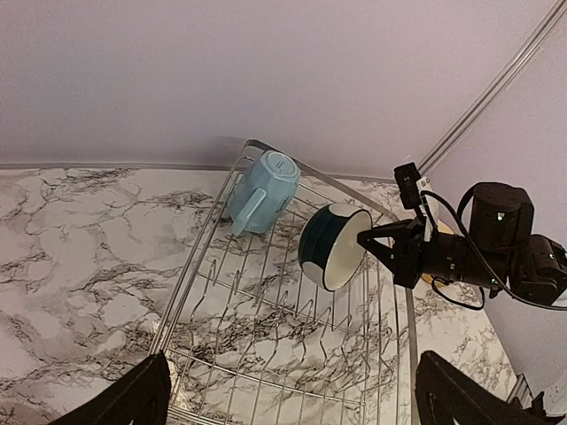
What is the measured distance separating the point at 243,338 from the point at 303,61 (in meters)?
0.43

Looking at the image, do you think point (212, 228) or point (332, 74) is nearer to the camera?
point (212, 228)

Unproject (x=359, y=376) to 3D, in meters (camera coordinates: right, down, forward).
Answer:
(0.108, 0.243, 0.408)

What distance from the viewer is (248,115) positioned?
0.50m

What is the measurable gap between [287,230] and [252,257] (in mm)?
99

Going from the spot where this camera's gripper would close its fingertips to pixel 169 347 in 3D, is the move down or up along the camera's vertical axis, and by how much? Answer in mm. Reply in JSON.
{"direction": "down", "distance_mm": 102}

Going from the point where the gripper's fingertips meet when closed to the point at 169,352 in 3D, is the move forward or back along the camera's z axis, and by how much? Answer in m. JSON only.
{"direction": "forward", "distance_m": 0.220}

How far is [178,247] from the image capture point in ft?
1.34

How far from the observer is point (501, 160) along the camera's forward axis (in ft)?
2.27

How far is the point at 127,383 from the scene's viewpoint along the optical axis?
0.07 m

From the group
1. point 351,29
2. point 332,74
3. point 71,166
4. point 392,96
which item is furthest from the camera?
point 392,96

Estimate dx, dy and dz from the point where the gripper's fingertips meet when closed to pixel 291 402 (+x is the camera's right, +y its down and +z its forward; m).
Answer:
(0.003, 0.186, 0.247)

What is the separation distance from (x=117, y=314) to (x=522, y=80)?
3.441 ft

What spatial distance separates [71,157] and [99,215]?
13.6 cm

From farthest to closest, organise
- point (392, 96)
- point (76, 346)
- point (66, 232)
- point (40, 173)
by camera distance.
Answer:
point (392, 96) → point (40, 173) → point (66, 232) → point (76, 346)

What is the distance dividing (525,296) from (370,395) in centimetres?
26.8

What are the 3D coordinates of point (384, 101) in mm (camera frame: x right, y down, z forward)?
(207, -256, 597)

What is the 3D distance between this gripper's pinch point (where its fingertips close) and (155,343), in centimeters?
28.7

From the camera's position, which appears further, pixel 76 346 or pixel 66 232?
pixel 66 232

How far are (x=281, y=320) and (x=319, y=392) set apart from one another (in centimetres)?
11.8

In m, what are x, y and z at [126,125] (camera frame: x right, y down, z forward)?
(-0.258, -0.148, 0.411)

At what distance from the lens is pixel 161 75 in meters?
0.37

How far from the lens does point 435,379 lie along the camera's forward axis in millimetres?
77

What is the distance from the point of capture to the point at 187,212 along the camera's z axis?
1.488 ft

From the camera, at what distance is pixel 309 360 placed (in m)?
0.39

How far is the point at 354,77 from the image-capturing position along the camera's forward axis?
0.52m

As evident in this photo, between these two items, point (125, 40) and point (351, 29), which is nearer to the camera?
point (125, 40)
